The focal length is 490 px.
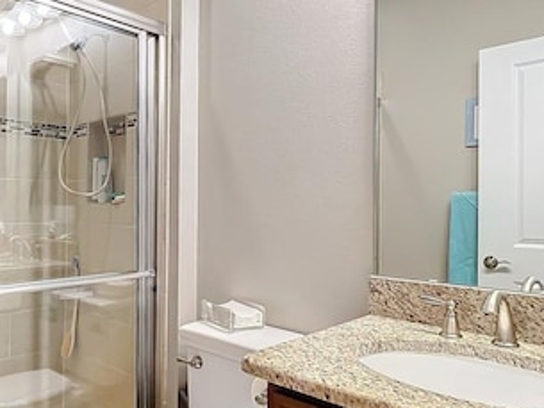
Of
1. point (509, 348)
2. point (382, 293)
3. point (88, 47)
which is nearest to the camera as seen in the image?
point (509, 348)

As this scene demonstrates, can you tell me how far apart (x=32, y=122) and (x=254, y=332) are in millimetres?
1062

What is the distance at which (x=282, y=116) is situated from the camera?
5.30 ft

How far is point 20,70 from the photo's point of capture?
1586mm

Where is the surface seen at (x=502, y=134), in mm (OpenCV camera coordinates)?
(541, -169, 1278)

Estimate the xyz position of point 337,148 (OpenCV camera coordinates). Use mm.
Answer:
(184, -166, 1501)

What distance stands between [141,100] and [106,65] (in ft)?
0.61

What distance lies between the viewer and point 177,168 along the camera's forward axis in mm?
1826

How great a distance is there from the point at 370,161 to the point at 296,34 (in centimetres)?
48

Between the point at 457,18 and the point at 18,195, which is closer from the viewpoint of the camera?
the point at 457,18

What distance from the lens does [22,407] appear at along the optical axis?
5.62ft

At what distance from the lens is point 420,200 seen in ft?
4.49

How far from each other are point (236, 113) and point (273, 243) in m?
0.48

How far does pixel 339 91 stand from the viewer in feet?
4.91

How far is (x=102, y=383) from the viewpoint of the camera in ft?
6.14

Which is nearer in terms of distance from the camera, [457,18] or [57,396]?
[457,18]

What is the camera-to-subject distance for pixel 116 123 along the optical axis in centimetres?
181

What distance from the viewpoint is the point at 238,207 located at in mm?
1741

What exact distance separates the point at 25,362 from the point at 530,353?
5.17ft

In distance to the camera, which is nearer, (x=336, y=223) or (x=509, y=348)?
(x=509, y=348)

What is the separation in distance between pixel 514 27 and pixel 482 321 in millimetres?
701

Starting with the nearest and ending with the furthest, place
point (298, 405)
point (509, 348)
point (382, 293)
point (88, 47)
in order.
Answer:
point (298, 405)
point (509, 348)
point (382, 293)
point (88, 47)

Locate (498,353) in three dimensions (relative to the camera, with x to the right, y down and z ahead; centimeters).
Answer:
(46, 31, 111)
